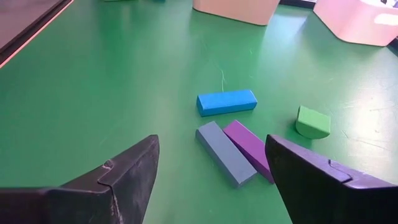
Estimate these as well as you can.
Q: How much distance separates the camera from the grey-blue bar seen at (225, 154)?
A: 20.6 cm
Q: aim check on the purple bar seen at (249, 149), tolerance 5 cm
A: no
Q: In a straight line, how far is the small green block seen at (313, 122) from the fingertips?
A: 18.3 cm
